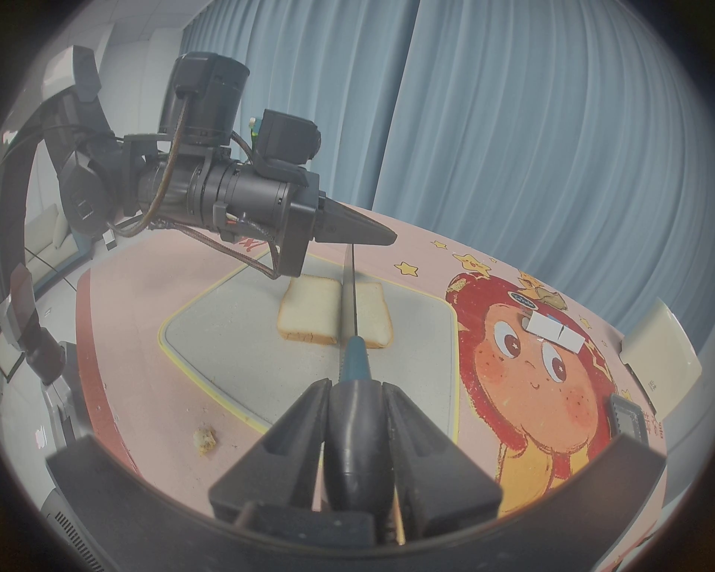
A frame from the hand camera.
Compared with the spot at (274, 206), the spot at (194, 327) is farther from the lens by 0.025 m.
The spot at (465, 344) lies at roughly 0.181 m from the camera.
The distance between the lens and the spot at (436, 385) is 0.138 m.
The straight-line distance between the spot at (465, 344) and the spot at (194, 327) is 0.261 m.
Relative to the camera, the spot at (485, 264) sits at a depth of 0.355 m.
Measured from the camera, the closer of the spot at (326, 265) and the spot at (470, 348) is the spot at (470, 348).
